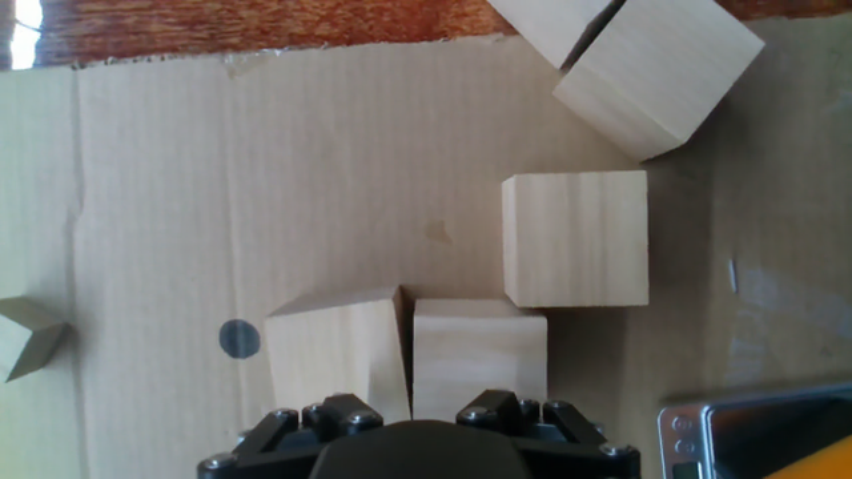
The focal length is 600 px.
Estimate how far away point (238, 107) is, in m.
0.329
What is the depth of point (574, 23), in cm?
27.8
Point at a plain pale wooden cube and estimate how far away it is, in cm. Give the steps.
Position in the image: (575, 213)
Edges: (574, 173), (576, 305)
Size in pixels = √((576 − 574)² + (305 − 173)²) = 132 px
True size ≈ 5.9 cm
Distance from the camera = focal length × true size ÷ size in pixels = 600 × 5.9 ÷ 132 = 26.8 cm
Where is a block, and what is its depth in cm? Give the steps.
Position in the image: (481, 339)
Edges: (414, 360), (546, 360)
Size in pixels = 546 − 414 = 132 px
True size ≈ 6.0 cm
Distance from the camera = focal length × true size ÷ size in pixels = 600 × 6.0 ÷ 132 = 27.3 cm
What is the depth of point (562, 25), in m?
0.287
